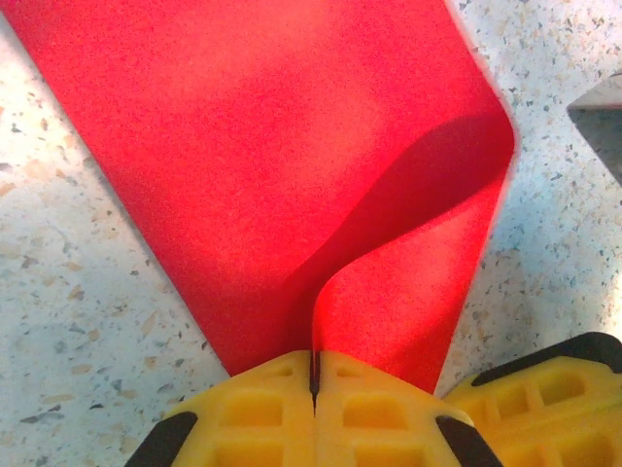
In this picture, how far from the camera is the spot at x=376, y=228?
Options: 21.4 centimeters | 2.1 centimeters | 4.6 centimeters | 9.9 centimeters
9.9 centimeters
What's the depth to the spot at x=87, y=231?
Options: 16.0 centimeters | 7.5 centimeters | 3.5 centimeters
7.5 centimeters
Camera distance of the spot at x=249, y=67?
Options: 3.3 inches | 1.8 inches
3.3 inches
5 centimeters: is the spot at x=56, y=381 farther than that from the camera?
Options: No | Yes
Yes
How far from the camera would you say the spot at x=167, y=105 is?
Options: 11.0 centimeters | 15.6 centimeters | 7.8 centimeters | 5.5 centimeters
7.8 centimeters
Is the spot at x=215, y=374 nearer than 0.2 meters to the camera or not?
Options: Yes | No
Yes
